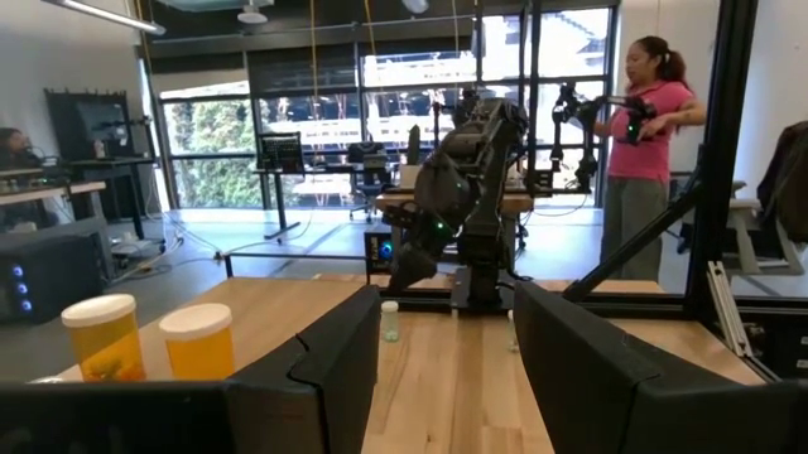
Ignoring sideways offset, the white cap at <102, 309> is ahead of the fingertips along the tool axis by 6.7 inches.
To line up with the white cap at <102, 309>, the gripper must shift left.
